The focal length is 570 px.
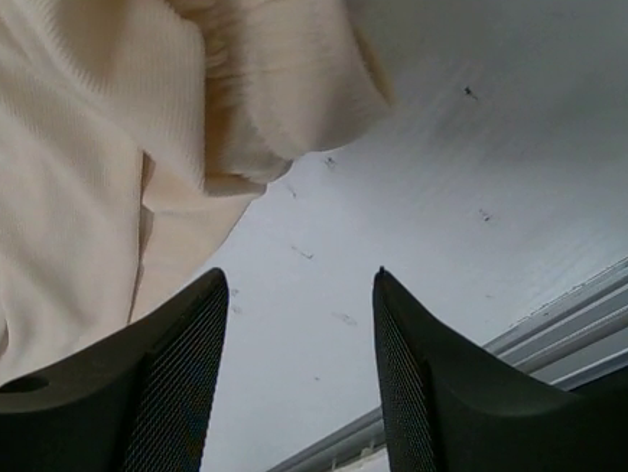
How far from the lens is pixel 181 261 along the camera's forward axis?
0.246 meters

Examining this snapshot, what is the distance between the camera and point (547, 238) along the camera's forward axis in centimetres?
19.2

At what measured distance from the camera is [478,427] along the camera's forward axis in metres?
0.051

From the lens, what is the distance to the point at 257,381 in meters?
0.332

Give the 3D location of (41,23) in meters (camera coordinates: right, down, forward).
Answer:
(-0.049, -0.038, 0.100)

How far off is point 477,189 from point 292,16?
94mm

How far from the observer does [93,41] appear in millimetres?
105

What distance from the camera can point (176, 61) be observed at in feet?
0.361

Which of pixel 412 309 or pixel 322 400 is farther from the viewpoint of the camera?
pixel 322 400

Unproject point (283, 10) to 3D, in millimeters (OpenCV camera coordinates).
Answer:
(-6, -46, 114)

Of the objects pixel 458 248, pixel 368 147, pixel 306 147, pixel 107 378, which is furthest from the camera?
pixel 458 248

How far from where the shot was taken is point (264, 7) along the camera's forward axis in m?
0.116

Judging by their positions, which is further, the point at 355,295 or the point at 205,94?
the point at 355,295

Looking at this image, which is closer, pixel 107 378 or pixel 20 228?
pixel 107 378

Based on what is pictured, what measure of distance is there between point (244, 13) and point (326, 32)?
0.019m

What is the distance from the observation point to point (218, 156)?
0.136m

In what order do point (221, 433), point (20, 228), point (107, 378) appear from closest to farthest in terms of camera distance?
point (107, 378) < point (20, 228) < point (221, 433)

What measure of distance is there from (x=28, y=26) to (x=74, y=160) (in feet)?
0.312

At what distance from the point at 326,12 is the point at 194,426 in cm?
8.6

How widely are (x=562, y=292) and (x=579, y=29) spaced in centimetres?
11.0

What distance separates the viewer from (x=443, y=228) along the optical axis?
19.9cm

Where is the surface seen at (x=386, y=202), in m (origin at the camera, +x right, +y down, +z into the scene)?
(0.025, -0.012, 0.195)

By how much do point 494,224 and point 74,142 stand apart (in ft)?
0.474
